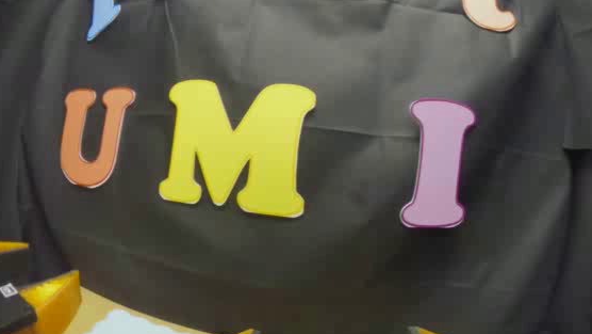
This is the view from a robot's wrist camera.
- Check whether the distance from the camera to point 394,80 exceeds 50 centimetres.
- Yes.
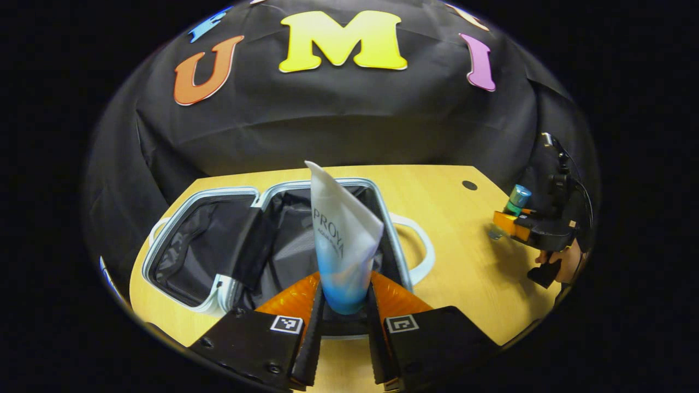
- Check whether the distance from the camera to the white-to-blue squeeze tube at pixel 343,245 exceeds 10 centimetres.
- No.
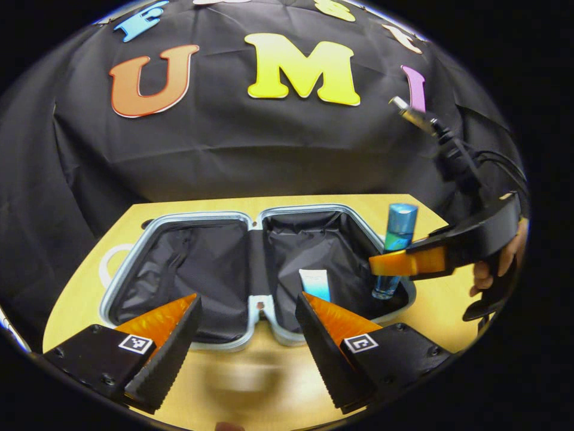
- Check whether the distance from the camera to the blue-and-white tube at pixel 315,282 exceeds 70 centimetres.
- No.
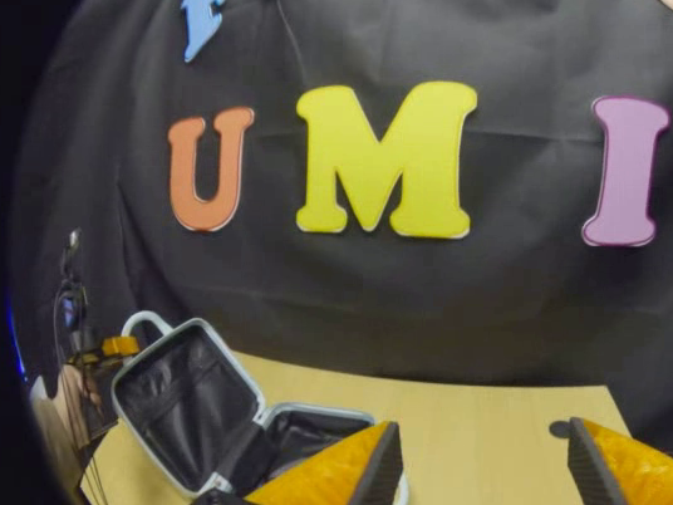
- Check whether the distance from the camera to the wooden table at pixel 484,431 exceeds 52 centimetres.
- Yes.
